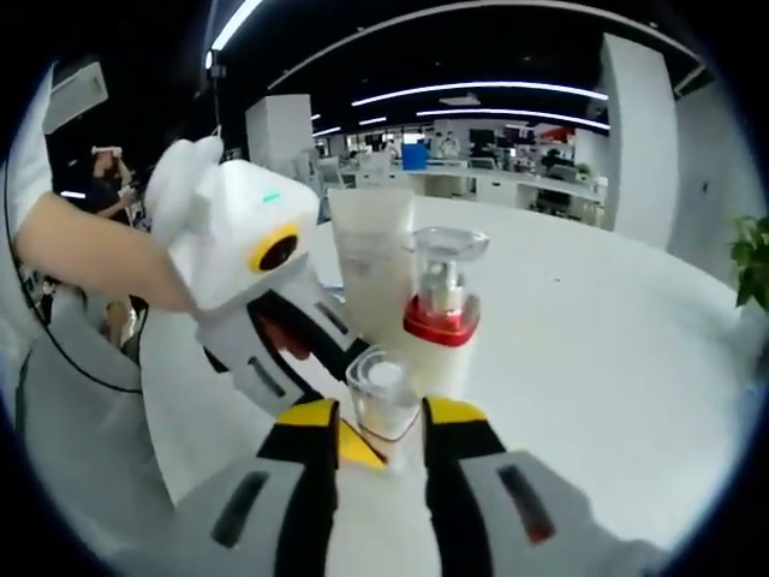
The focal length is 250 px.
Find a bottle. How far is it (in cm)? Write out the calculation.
Location: (441, 317)
Endpoints: (406, 309), (480, 318)
Apparent size = √((480 − 406)² + (318 − 309)²) = 75 px
True size ≈ 3.9 cm
Depth = focal length × true size ÷ apparent size = 250 × 3.9 ÷ 75 = 13.0 cm
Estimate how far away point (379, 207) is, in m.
0.13
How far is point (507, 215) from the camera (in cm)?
77.0
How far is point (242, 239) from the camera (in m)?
0.09
